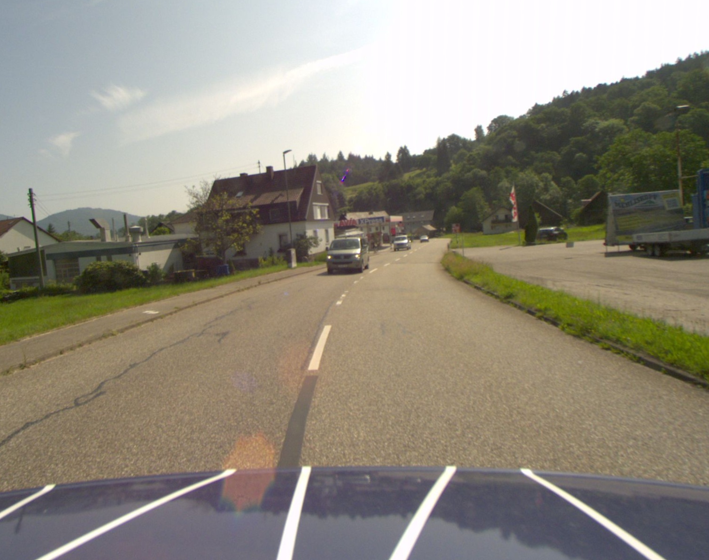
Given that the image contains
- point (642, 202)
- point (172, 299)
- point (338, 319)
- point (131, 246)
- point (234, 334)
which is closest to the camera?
point (234, 334)

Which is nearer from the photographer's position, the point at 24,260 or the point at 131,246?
the point at 131,246

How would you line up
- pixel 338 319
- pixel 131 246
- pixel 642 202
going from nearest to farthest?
1. pixel 338 319
2. pixel 642 202
3. pixel 131 246

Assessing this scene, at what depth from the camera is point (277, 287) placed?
17.7m

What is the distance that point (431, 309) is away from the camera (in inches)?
427

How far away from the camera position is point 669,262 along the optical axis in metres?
18.0

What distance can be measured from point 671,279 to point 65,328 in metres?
16.4

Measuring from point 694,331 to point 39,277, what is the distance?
180 feet

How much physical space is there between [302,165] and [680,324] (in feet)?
135

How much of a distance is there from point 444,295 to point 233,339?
726cm

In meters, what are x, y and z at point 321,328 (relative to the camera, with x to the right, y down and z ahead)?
(-0.73, 0.97, 8.64)

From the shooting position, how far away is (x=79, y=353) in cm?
683

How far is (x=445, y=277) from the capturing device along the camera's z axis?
19227 millimetres

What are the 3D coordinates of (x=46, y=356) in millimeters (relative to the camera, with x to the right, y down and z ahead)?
(-5065, 1267, 6546)

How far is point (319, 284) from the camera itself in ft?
58.0

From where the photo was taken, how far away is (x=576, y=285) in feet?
46.3

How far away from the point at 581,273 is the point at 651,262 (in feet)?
12.3

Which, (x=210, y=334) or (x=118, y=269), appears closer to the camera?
(x=210, y=334)

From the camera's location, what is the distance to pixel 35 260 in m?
44.2

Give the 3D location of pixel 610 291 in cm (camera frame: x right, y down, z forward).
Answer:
(680, 26, 1250)

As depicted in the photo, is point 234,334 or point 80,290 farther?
point 80,290

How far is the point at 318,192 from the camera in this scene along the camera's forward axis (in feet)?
150

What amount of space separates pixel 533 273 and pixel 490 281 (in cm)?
434
